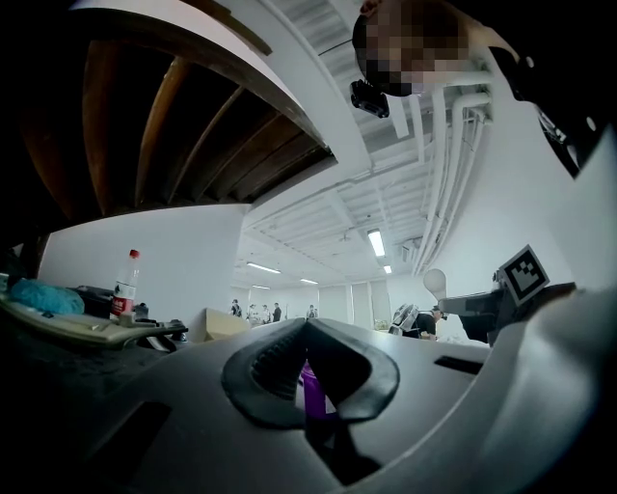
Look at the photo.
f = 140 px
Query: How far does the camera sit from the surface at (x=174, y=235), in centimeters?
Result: Its depth is about 103.7cm.
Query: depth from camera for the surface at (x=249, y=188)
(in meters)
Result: Maybe 1.451m.
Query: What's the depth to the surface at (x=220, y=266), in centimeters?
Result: Its depth is about 142.9cm.
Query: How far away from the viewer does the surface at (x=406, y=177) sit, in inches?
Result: I'd estimate 57.6in.
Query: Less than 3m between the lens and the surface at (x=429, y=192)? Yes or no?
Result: yes
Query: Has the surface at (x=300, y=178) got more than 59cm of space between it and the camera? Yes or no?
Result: yes
